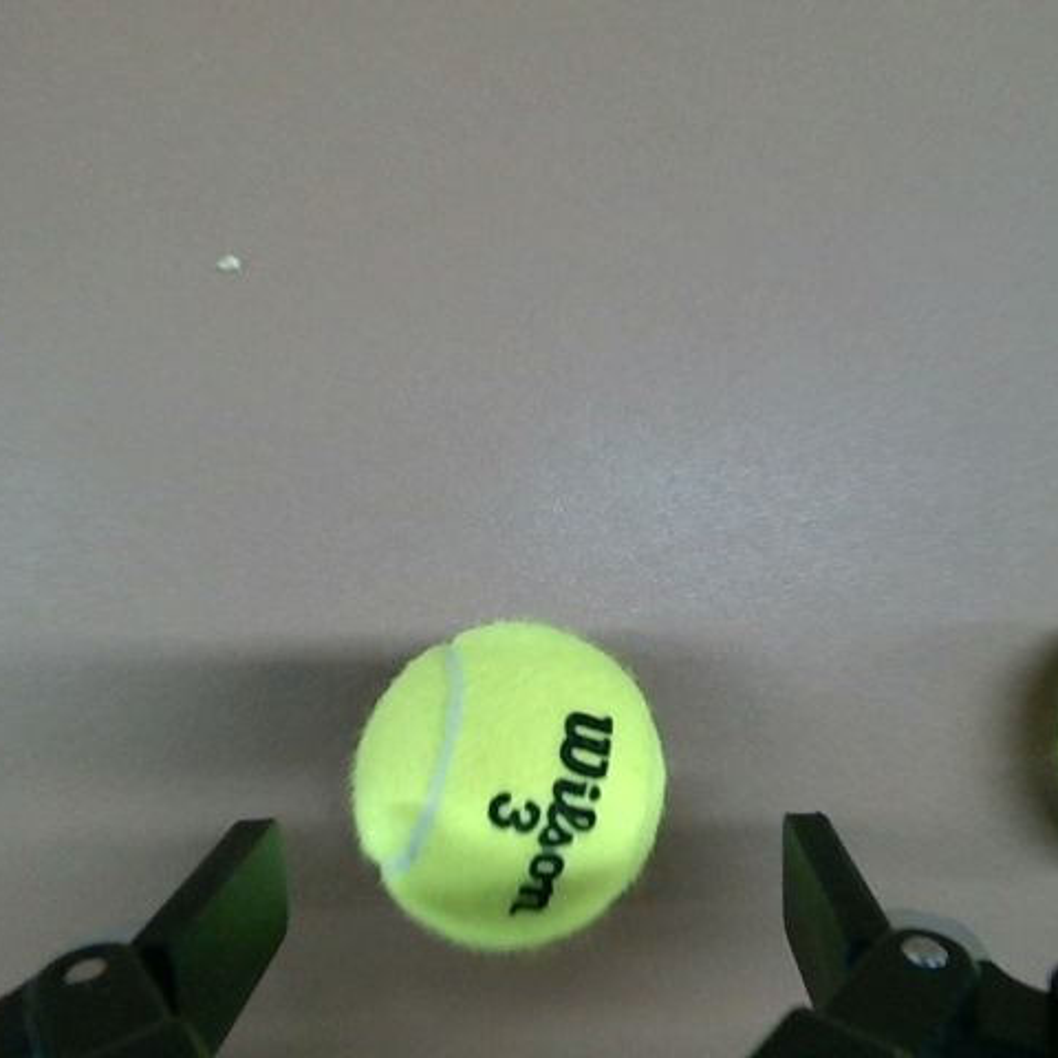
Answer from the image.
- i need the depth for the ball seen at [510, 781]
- 16 cm
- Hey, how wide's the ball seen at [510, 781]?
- 6 cm
